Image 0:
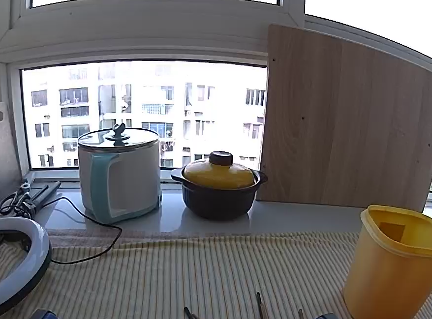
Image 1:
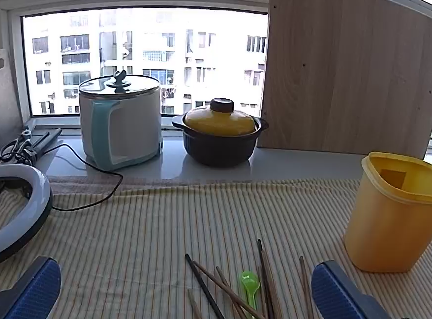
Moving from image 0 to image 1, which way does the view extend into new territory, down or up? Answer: down
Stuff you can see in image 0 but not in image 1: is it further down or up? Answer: up
